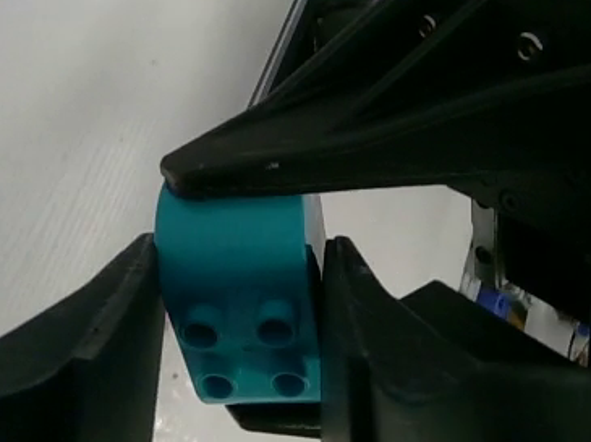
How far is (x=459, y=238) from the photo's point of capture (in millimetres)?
860

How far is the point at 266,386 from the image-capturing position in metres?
0.143

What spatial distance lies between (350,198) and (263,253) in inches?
19.13

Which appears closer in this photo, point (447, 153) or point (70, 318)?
point (70, 318)

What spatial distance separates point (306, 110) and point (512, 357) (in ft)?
0.278

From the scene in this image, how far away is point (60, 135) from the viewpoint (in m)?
0.341

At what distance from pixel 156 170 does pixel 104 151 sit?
4.4 cm

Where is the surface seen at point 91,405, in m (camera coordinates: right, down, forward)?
(-0.027, 0.024, 0.083)

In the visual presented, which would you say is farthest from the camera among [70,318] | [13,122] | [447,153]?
[13,122]

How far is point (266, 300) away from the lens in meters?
0.130

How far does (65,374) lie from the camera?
0.239ft

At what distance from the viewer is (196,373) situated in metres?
0.143

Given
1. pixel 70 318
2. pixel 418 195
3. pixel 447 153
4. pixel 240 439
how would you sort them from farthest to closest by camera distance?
pixel 418 195, pixel 240 439, pixel 447 153, pixel 70 318

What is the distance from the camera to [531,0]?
0.128m

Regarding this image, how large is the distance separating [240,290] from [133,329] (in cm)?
2.8

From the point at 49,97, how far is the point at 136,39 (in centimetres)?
7.2

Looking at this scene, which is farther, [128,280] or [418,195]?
[418,195]

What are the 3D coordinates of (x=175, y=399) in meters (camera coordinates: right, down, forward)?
(-0.083, 0.123, 0.442)

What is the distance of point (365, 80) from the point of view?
149 millimetres

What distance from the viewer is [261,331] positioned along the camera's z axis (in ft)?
0.435

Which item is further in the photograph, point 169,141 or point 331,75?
point 169,141

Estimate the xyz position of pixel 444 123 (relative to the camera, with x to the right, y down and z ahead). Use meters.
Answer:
(0.026, -0.017, 0.113)
